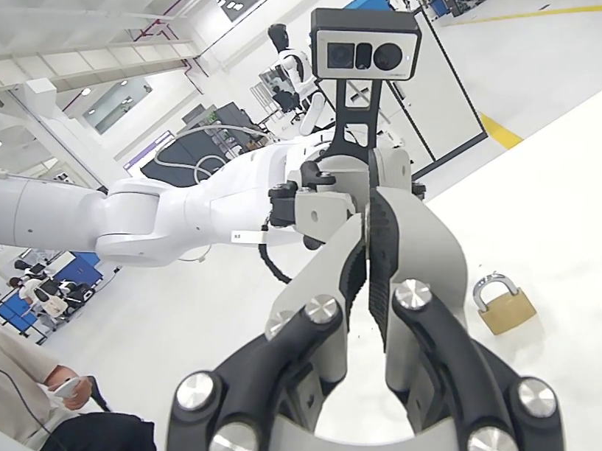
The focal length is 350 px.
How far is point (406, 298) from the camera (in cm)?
8.3
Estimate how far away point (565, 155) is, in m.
0.468
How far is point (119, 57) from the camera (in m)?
5.424
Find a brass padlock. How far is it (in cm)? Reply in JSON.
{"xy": [504, 311], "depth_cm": 31.5}
